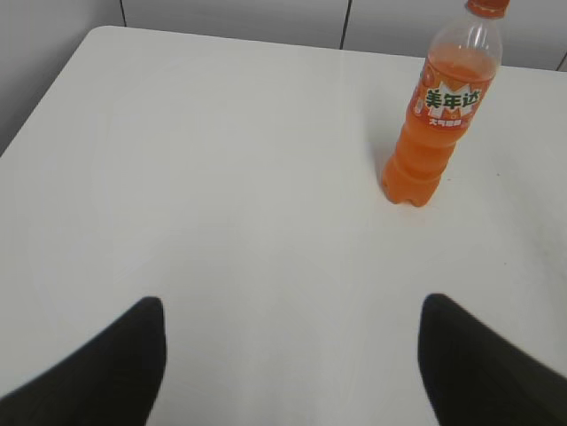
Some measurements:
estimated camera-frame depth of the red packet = Red packet not visible.
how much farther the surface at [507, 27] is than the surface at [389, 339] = 380 mm.
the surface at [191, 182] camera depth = 474 mm.
